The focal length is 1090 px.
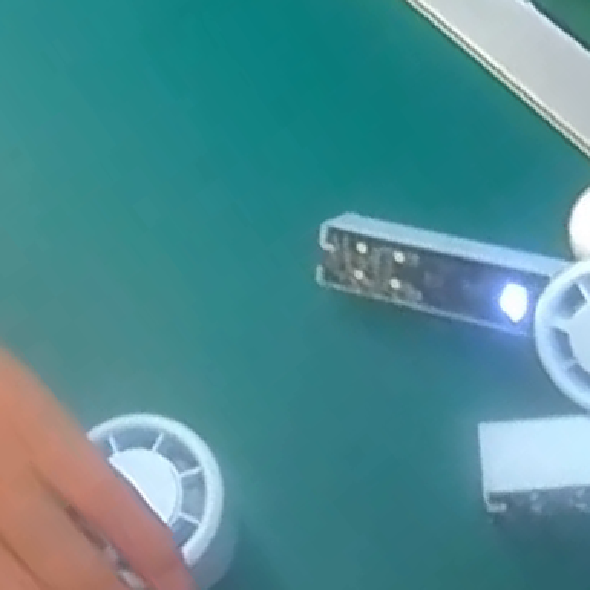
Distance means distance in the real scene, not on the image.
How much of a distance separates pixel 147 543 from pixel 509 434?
138mm

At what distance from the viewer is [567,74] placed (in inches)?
20.68

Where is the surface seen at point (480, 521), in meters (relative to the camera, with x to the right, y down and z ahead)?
(0.078, 0.095, 0.454)

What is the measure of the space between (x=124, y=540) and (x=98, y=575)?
0.013 meters

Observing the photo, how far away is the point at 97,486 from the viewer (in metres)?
0.327

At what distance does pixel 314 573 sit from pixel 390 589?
0.136ft

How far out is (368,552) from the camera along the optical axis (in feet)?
1.562

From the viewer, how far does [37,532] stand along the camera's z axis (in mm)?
317

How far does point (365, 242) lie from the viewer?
1.410 ft

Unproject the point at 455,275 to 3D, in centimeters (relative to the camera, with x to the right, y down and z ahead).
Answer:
(6.2, -0.8, 41.6)

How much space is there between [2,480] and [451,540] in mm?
210

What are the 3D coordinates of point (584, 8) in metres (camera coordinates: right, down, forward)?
(0.153, -0.151, 0.571)

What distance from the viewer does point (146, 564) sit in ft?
1.089

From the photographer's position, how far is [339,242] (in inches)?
17.12

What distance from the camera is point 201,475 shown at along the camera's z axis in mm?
361

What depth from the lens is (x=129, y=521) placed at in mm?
330
